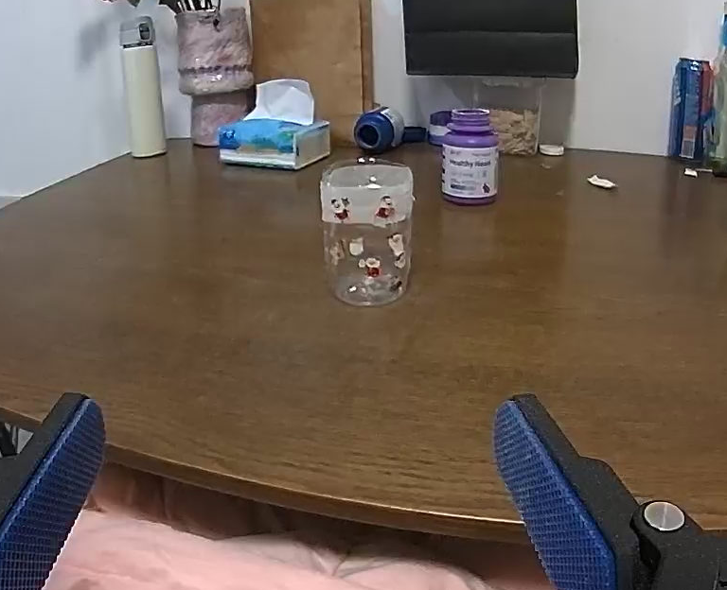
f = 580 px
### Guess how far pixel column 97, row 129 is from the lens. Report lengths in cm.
~113 centimetres.

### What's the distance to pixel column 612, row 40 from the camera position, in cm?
~82 centimetres.

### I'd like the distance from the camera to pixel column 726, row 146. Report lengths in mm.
~785 millimetres.

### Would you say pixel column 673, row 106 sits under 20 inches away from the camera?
No.

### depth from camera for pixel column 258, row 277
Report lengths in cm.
~47 centimetres.

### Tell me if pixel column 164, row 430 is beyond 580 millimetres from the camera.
No.

